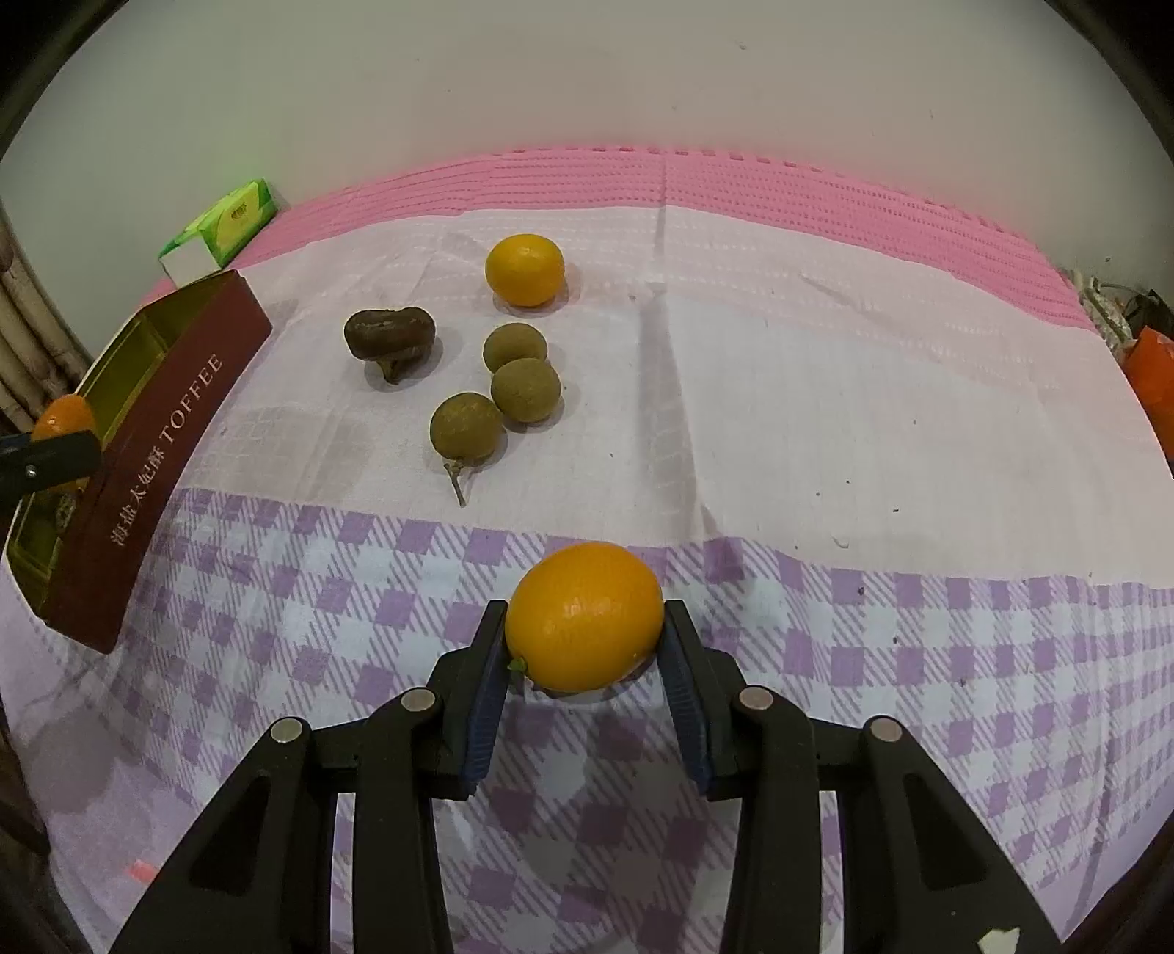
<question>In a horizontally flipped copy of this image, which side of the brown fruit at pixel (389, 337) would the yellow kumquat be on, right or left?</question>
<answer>Left</answer>
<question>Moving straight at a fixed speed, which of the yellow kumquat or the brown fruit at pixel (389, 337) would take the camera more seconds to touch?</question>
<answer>The brown fruit</answer>
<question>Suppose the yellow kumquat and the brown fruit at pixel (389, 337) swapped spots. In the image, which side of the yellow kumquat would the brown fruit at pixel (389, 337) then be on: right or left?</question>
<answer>Right</answer>
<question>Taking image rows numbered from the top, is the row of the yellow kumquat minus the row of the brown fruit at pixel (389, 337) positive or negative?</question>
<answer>Positive</answer>
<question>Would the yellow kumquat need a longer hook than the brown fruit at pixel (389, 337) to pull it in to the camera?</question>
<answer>No</answer>
